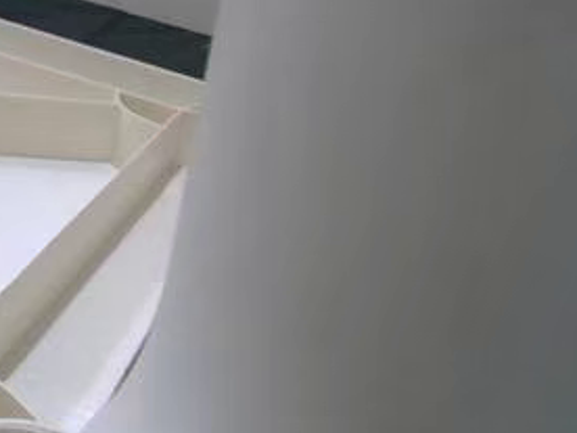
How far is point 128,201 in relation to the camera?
0.382 m

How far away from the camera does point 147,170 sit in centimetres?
39.8

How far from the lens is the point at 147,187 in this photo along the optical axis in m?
0.400

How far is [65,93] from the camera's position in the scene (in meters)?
0.468

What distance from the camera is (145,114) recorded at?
46.0 cm

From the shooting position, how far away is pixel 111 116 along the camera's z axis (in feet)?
1.457

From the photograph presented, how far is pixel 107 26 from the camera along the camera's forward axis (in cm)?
69.8
